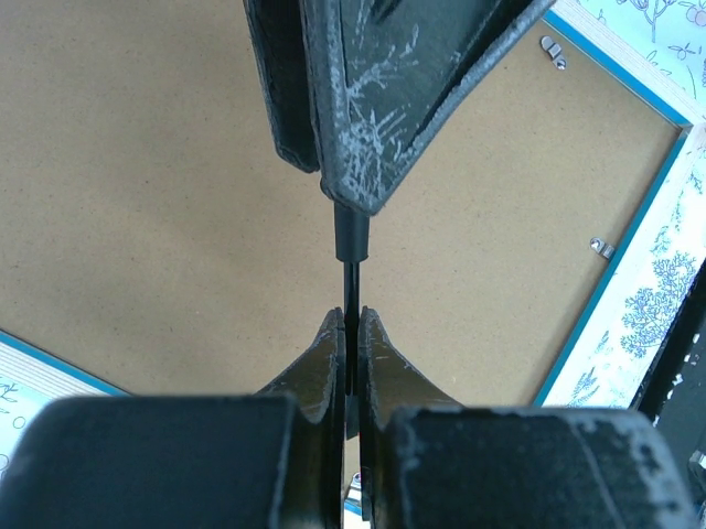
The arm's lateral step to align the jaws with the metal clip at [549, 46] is 4.7 in right.
